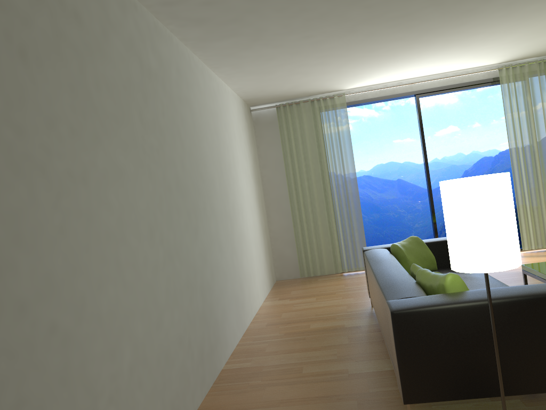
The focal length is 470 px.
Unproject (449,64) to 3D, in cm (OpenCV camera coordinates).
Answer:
(227, -181, 610)

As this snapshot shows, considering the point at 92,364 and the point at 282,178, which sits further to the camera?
the point at 282,178

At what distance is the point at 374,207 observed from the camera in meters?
13.0

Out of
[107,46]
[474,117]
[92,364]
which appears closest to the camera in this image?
[92,364]

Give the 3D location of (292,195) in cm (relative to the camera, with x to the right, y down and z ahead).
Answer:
(29, -14, 696)

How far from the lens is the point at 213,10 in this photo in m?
3.33

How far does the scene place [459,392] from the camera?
236 centimetres

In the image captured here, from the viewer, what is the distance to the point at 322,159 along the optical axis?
688cm

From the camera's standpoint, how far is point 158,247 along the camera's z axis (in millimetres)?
2768

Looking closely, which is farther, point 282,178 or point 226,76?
point 282,178

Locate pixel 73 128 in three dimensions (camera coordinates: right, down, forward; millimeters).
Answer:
(-855, -325, 2024)

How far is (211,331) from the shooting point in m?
3.58

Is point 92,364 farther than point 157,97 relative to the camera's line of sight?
No

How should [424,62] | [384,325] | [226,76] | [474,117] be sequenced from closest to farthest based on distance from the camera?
[384,325]
[226,76]
[424,62]
[474,117]

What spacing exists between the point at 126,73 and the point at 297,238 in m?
4.67

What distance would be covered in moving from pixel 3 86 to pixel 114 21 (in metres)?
1.16

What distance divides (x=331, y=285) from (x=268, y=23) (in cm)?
364

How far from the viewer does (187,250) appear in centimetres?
329

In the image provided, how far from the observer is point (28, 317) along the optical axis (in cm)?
158

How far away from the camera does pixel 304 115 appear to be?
6.88 meters

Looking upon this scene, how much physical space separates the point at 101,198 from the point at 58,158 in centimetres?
34

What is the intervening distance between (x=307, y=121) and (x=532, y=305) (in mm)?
4958

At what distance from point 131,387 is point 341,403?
1280 mm
